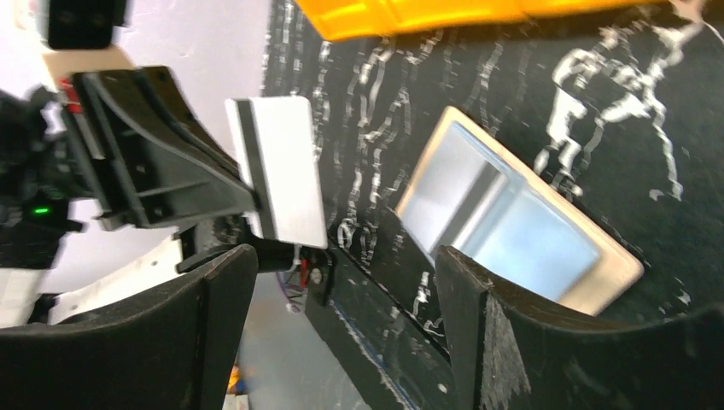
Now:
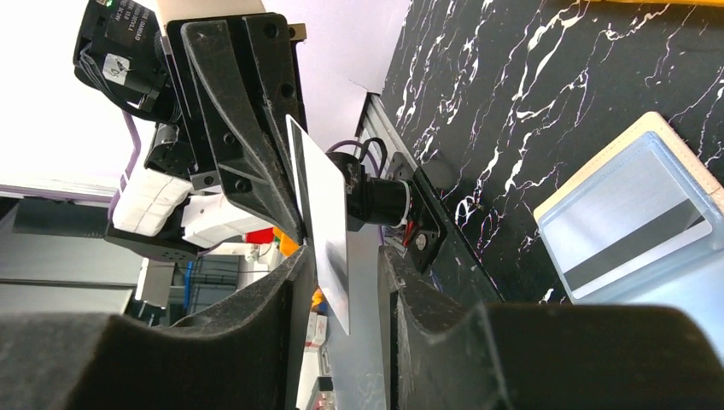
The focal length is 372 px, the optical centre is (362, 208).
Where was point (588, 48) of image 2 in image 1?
[401, 73]
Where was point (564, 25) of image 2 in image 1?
[382, 59]
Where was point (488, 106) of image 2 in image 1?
[344, 137]
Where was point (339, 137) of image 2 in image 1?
hidden
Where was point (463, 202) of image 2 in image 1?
[342, 225]
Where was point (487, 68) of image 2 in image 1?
[335, 107]
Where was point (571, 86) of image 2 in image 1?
[398, 104]
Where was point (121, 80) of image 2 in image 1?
moved
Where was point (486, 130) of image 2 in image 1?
[346, 157]
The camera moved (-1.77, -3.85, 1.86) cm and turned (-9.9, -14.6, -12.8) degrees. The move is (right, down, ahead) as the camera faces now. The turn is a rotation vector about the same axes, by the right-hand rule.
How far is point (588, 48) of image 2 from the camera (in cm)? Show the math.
Match in image 1: (401, 73)
Lens distortion: small
Corrected for the turn = (401, 73) rotated by (9.9, 14.6, 12.8) degrees = (552, 7)
Disparity in y = 7 - 48 = -41 px
Pixels from centre = 7 - 208 = -201 px
Depth = (focal length * move down - pixels from centre * move ahead) / disparity = (372 * (-3.85) - (-201) * 1.86) / (-41) = (-1432.2 - (-373.86)) / (-41) = -1058.34 / (-41) = 25.8 cm
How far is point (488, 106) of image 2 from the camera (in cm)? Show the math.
Match in image 1: (344, 137)
Lens distortion: small
Corrected for the turn = (344, 137) rotated by (9.9, 14.6, 12.8) degrees = (466, 73)
Disparity in y = 73 - 106 = -33 px
Pixels from centre = 73 - 208 = -135 px
Depth = (focal length * move down - pixels from centre * move ahead) / disparity = (372 * (-3.85) - (-135) * 1.86) / (-33) = (-1432.2 - (-251.1)) / (-33) = -1181.1 / (-33) = 35.8 cm
